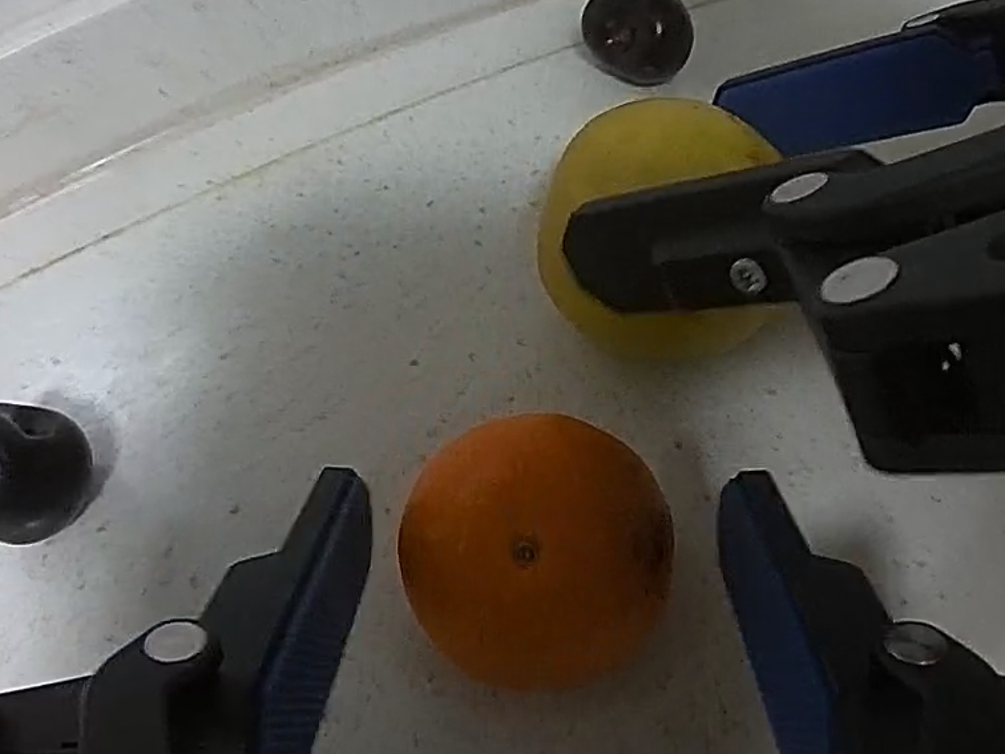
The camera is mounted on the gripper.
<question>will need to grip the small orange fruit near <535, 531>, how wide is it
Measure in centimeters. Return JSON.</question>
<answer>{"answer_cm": 3.9}</answer>
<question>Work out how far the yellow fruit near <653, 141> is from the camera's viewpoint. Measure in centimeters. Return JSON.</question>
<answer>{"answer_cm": 13.7}</answer>
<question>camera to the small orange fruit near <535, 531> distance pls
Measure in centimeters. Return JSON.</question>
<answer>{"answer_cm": 10.5}</answer>
